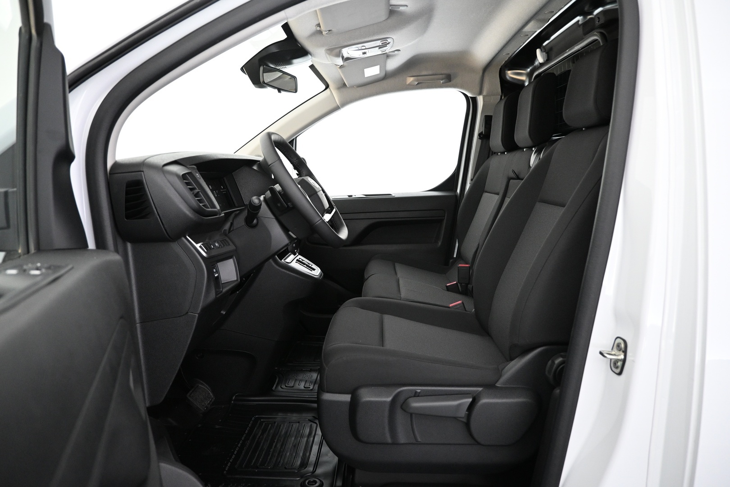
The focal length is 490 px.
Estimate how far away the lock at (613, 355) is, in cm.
99.3
